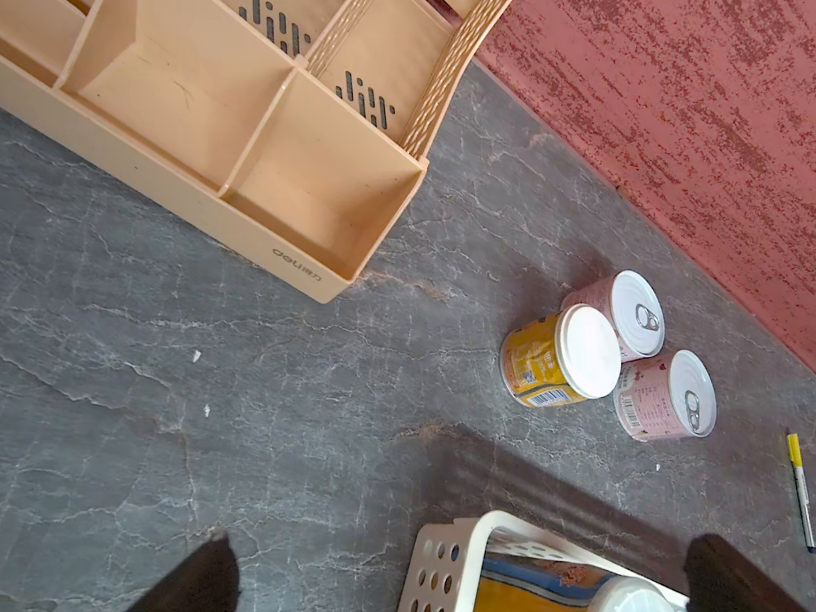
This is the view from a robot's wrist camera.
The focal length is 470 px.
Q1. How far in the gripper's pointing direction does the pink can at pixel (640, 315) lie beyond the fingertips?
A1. 312mm.

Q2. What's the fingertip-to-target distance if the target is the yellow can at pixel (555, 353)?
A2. 255mm.

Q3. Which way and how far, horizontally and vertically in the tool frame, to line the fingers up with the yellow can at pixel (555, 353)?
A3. Right by 69mm, then down by 101mm.

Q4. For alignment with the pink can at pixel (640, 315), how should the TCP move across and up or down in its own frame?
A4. Right by 164mm, then down by 120mm.

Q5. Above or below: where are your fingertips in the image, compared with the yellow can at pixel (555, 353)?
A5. Below.

